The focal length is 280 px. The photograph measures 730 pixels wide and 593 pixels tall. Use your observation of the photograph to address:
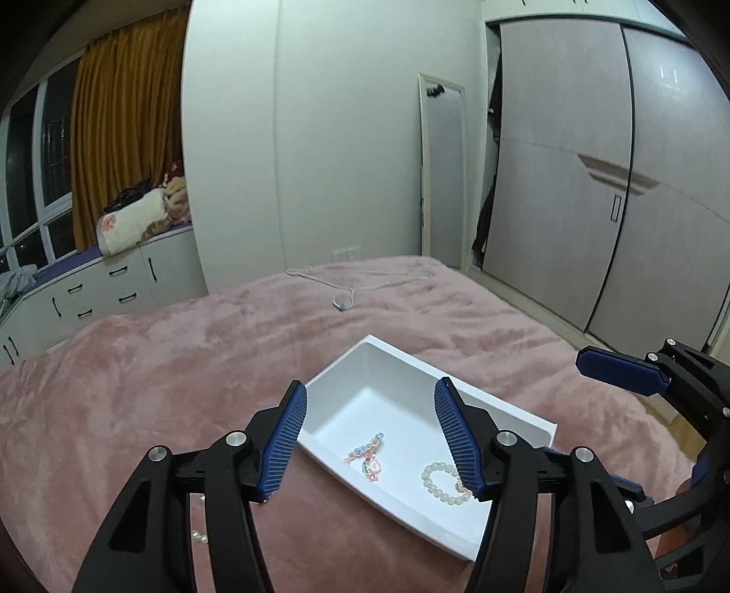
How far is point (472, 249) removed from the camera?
1.914 metres

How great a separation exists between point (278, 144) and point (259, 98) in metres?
0.236

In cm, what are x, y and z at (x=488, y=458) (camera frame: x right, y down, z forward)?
(3.7, 4.4, 7.3)

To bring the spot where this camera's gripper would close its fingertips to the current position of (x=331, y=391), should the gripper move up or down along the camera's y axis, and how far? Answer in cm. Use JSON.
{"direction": "down", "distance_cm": 7.1}

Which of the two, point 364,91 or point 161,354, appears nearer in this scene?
point 161,354

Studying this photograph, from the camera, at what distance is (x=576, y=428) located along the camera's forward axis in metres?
0.316

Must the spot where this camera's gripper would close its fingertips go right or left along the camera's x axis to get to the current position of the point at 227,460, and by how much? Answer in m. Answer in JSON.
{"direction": "left", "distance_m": 0.041}

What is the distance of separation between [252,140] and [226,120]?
149mm

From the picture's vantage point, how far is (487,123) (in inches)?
56.61

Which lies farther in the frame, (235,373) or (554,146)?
(554,146)

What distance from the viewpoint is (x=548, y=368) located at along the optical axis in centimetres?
43.0

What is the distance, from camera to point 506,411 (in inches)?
11.23

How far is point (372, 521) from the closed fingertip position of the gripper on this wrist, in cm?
25.2

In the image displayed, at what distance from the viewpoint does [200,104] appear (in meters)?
0.704

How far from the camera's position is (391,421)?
0.397 metres

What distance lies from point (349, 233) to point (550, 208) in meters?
1.184

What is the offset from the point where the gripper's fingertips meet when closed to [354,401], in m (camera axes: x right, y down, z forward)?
(-0.020, 0.102, 0.297)

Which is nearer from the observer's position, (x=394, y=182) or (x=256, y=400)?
(x=256, y=400)

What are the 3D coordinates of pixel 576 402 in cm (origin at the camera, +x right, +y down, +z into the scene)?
(34.0, 14.3, 34.6)

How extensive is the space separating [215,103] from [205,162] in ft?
0.832

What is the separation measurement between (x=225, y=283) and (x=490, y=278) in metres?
1.698

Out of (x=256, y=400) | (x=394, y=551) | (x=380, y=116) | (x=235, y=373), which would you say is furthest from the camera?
(x=380, y=116)

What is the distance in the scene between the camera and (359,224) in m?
1.410

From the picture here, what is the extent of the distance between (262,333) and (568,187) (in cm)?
164.5

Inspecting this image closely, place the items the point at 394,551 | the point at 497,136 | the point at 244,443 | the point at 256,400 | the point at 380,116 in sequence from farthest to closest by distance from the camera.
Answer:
the point at 497,136
the point at 380,116
the point at 256,400
the point at 394,551
the point at 244,443

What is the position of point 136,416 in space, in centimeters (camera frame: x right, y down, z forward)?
(-38.1, 16.8, 32.2)

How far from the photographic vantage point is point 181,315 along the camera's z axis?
23.37 inches
